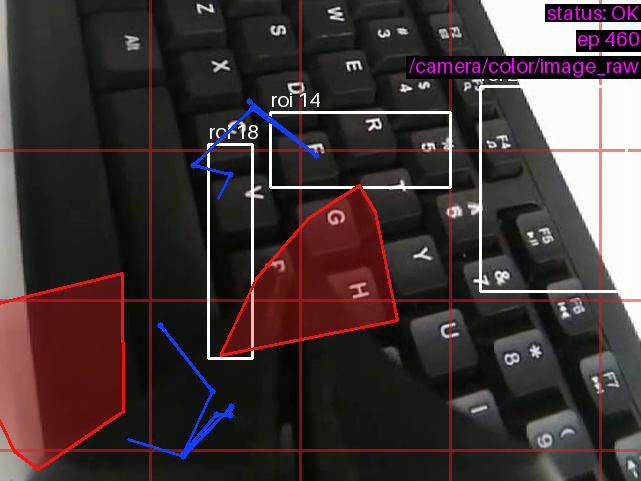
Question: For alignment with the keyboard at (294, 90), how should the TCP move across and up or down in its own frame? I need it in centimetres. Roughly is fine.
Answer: Right 0 centimeters, up 4 centimeters.

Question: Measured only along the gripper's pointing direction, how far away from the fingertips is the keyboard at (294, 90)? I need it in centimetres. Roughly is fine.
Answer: 6 centimeters.

